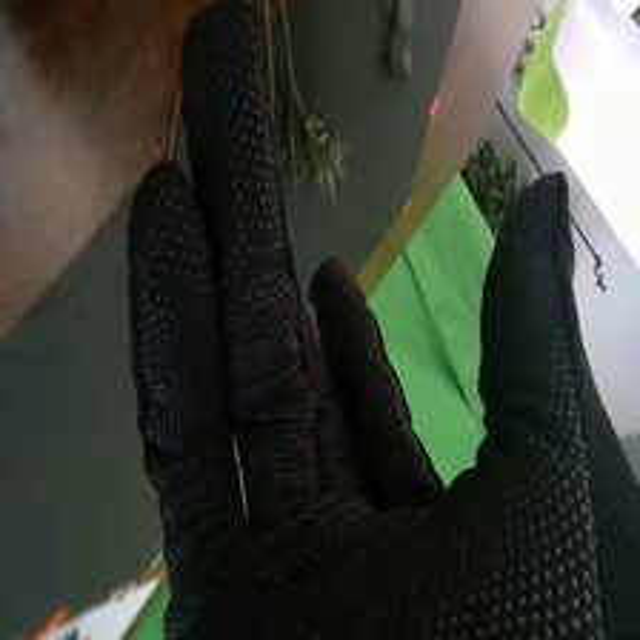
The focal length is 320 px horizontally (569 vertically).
sensor-to-point (130, 432) distance = 8 inches
point (304, 201) camera range = 9 inches
range point (304, 201) to point (124, 52) = 5 inches
depth to point (144, 44) = 4 inches
